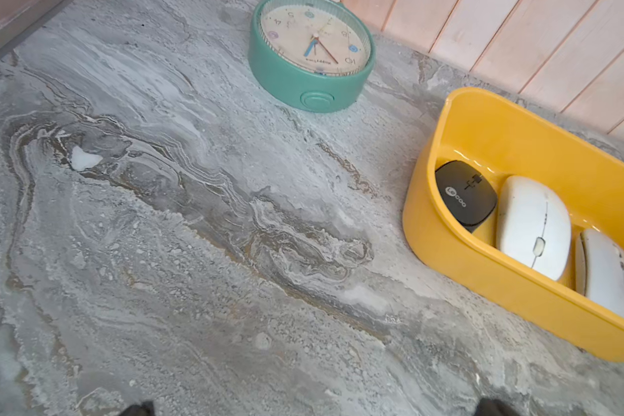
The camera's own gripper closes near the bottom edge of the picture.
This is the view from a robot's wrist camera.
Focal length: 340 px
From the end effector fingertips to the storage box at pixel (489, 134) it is 12.0 in.
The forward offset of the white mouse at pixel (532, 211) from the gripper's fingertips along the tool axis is 7.6 in.
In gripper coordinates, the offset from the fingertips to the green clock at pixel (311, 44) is 0.1 in left, 3.3 in up and 11.7 in forward.
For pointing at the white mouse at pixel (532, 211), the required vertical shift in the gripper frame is down.
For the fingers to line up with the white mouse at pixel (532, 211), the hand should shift 7.2 in right.
